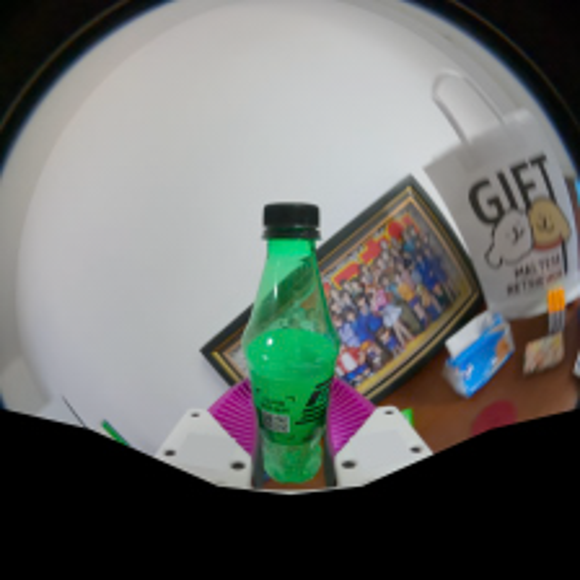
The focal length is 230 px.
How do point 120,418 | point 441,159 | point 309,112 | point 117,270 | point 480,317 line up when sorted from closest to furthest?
point 441,159 < point 480,317 < point 309,112 < point 117,270 < point 120,418

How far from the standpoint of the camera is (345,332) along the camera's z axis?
0.453m

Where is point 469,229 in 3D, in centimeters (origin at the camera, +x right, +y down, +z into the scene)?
(31.1, -10.4, 28.7)

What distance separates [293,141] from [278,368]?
0.525 m

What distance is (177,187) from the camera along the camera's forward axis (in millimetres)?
473

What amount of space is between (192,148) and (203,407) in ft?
2.349

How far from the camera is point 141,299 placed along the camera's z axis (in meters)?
0.516

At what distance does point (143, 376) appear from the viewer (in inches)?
21.80

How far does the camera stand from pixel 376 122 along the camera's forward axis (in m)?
0.434

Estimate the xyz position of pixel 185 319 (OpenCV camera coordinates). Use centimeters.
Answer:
(-26.3, 7.7, 52.2)

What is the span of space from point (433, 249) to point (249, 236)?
41.5cm

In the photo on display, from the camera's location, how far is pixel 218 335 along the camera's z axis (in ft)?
1.516

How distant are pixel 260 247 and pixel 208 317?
20.8 centimetres

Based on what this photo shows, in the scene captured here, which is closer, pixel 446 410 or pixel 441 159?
pixel 441 159

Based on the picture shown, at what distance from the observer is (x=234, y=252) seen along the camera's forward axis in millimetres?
496

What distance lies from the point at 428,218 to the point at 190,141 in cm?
61.4

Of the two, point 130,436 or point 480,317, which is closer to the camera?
point 480,317

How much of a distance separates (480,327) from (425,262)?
20.2 cm

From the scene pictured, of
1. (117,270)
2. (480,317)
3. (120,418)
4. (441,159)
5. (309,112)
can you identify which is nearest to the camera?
(441,159)

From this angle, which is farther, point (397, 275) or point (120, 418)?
point (120, 418)

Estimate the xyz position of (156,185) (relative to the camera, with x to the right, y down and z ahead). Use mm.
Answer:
(-352, -273, 472)

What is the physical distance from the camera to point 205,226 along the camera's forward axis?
0.487 metres

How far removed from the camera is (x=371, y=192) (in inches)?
18.45
